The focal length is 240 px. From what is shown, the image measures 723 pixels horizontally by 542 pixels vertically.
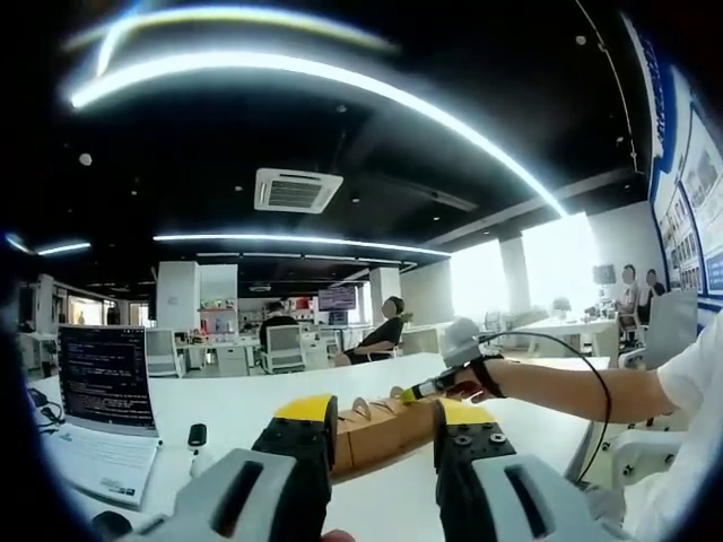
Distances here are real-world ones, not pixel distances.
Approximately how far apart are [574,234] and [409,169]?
10.939 ft

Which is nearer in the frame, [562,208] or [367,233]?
[562,208]

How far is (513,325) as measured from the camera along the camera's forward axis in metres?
4.159

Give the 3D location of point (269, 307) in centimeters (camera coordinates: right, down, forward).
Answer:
(-260.3, 39.7, 524.8)

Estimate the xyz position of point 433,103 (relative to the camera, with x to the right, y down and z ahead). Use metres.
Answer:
(0.407, -1.413, 1.352)

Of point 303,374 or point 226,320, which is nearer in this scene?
point 303,374

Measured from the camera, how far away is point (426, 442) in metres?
0.401

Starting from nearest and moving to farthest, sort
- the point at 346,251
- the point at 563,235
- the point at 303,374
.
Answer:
1. the point at 303,374
2. the point at 563,235
3. the point at 346,251

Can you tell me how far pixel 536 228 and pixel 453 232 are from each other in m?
1.787

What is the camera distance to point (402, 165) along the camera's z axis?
260.0 centimetres

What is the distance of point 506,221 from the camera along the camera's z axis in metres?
4.245

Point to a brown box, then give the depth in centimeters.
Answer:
(383, 434), 36.1 centimeters

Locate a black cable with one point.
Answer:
(608, 409)

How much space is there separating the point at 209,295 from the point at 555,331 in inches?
185.66

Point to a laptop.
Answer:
(107,378)

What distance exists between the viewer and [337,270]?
5.711m

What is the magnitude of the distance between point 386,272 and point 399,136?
3.963m

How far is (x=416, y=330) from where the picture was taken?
4456 millimetres

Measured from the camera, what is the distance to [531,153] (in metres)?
2.176

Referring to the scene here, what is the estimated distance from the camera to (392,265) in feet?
21.258
